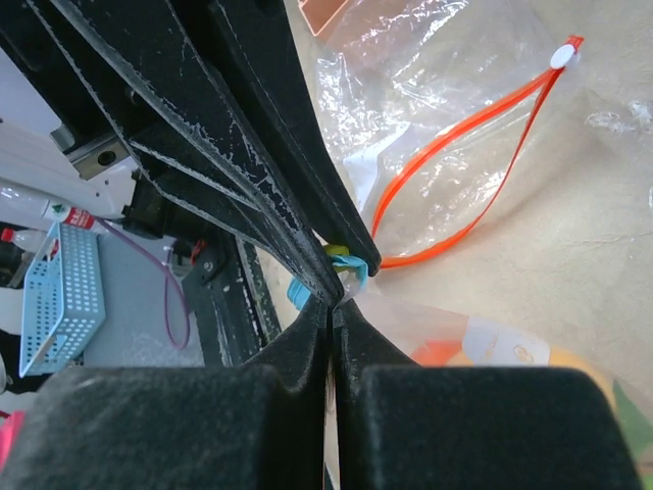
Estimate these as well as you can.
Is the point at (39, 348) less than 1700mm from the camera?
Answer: Yes.
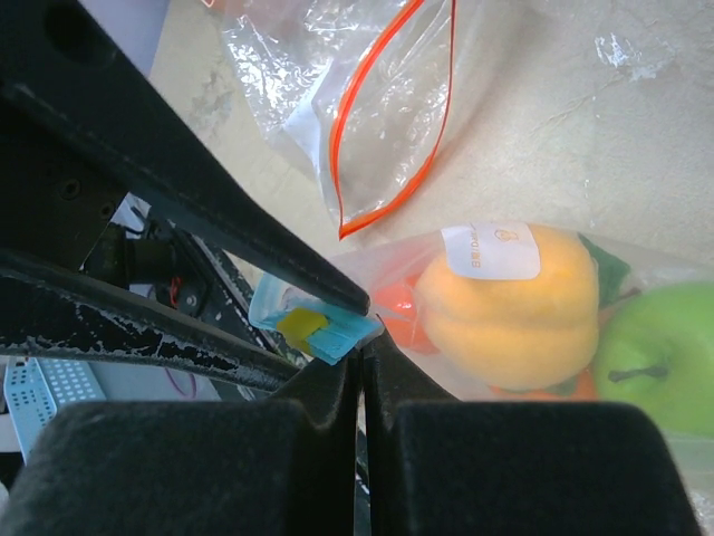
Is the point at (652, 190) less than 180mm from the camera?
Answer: No.
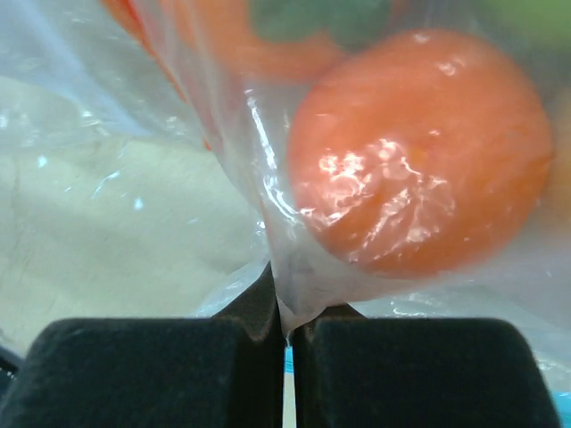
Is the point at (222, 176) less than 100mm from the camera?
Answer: No.
